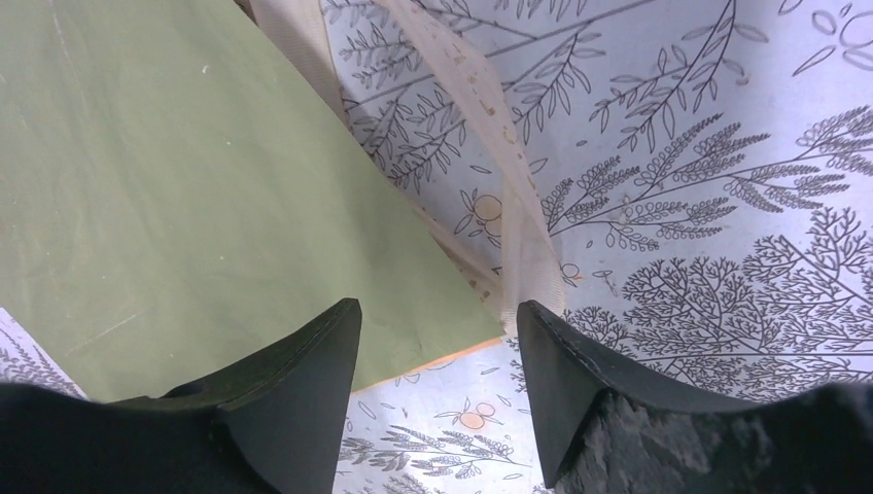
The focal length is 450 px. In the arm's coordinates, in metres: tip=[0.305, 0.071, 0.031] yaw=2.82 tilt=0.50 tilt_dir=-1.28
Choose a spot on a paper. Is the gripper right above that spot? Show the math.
Paper: pixel (204, 213)
Where the gripper would land: (456, 275)
Offset right in the picture ≈ -0.117 m
Offset up in the picture ≈ 0.012 m
Picture right, in the arm's axes = (cos(yaw), sin(yaw)) = (cos(2.82), sin(2.82)) = (-0.949, 0.316)
Picture up, in the arm's axes = (-sin(yaw), cos(yaw)) = (-0.316, -0.949)
Move = offset right × picture right + offset up × picture up = -0.117 × (-0.949, 0.316) + 0.012 × (-0.316, -0.949) = (0.107, -0.048) m
Goal = tip + move = (0.305, 0.071) + (0.107, -0.048) = (0.412, 0.023) m
Distance to move = √(0.107² + (-0.048)²) = 0.117 m
Lined up (within 0.02 m)? 0.117 ≥ 0.02, so no
